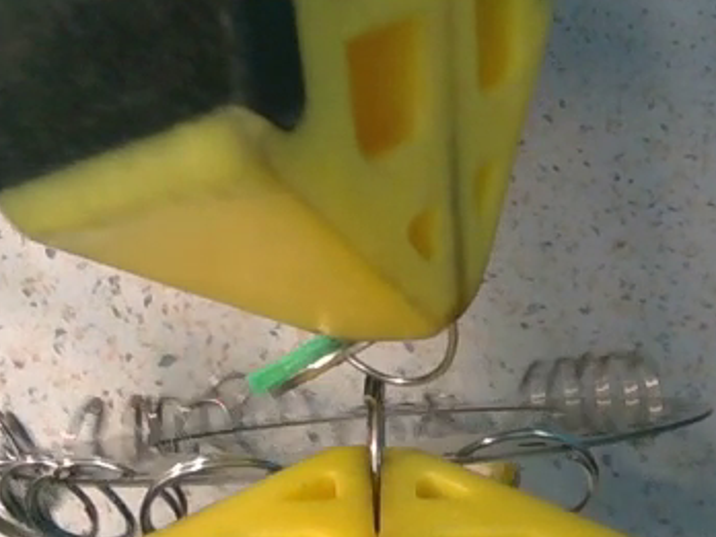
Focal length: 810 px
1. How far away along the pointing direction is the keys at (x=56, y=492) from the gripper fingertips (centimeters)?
approximately 9.5 cm
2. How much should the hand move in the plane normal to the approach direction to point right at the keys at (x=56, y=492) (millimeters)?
89 mm left, 103 mm down
